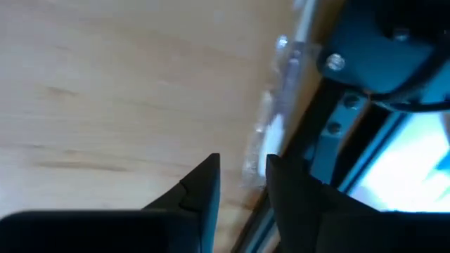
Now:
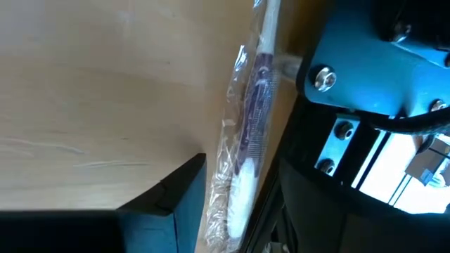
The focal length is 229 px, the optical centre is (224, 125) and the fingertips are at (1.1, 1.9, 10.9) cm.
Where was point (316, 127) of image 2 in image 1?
[331, 98]
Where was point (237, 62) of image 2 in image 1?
[278, 46]
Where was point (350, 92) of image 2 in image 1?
[357, 74]
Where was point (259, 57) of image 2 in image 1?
[294, 44]
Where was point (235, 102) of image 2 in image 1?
[275, 73]
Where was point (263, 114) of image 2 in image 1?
[293, 83]
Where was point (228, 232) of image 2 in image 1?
[259, 169]
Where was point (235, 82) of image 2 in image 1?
[276, 59]
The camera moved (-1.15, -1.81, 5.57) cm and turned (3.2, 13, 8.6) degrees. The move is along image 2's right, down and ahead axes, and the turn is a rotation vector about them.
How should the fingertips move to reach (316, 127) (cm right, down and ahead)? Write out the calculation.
Same point in image 1: (331, 98)
Lens distortion: small
With the camera's turn undone = (331, 98) rotated by (-3.2, -13, -8.6) degrees = (269, 102)
Disparity in x = 269 - 316 = -47 px
Pixels from centre = 269 - 224 = 45 px
Depth = (focal length × move right - pixels from centre × move ahead) / disparity = (229 × (-1.15) - 45 × 5.57) / (-47) = (-263.35 - 250.65) / (-47) = -514 / (-47) = 10.9 cm
Right of the camera = (x - centre x) × depth / focal length = (316 - 224) × 10.9 / 229 = 4.4 cm
Down from the camera = (y - centre y) × depth / focal length = (127 - 125) × 10.9 / 229 = 0.1 cm
From the fingertips = (right, down, depth) - fingertips = (4.4, 0.1, 10.9) - (1.1, 1.9, 10.9) = (3.3, -1.8, 0.0) cm
Is that point where the fingertips would close? maybe
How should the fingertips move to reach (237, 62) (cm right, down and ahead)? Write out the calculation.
Same point in image 1: (278, 46)
Lens distortion: small
With the camera's turn undone = (278, 46) rotated by (-3.2, -13, -8.6) degrees = (214, 58)
Disparity in x = 214 - 237 = -23 px
Pixels from centre = 214 - 224 = -10 px
Depth = (focal length × move right - pixels from centre × move ahead) / disparity = (229 × (-1.15) - (-10) × 5.57) / (-23) = (-263.35 - (-55.7)) / (-23) = -207.65 / (-23) = 9.0 cm
Right of the camera = (x - centre x) × depth / focal length = (237 - 224) × 9.0 / 229 = 0.5 cm
Down from the camera = (y - centre y) × depth / focal length = (62 - 125) × 9.0 / 229 = -2.5 cm
From the fingertips = (right, down, depth) - fingertips = (0.5, -2.5, 9.0) - (1.1, 1.9, 10.9) = (-0.6, -4.4, -1.9) cm
Is that point where the fingertips would close? no
